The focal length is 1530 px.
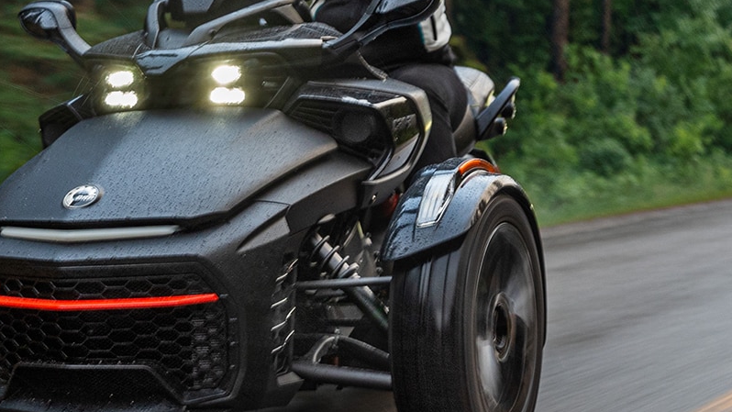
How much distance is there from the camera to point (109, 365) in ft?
15.0

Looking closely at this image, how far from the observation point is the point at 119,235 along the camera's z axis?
4570 mm

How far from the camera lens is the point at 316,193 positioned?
4.95 meters

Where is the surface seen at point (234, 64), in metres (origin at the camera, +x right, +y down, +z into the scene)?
(-0.44, -0.47, 5.07)

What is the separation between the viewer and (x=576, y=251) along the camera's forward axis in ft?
42.1

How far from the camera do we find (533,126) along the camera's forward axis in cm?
2730

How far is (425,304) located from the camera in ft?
15.5

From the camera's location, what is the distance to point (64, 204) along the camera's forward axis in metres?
4.66

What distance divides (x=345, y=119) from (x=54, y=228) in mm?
1138

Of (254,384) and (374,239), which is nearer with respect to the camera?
(254,384)

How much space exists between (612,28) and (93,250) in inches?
1302

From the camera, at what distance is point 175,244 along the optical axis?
4532 millimetres

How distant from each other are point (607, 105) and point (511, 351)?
24.1 metres

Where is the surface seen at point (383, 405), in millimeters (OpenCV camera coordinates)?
(69, 803, 6278)

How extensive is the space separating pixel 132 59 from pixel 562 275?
20.8 ft

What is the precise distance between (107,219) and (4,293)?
0.41 metres

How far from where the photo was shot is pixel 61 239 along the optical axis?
4.60 metres

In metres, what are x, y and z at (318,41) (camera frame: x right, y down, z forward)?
(-0.16, -0.56, 5.20)

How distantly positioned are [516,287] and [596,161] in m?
22.1
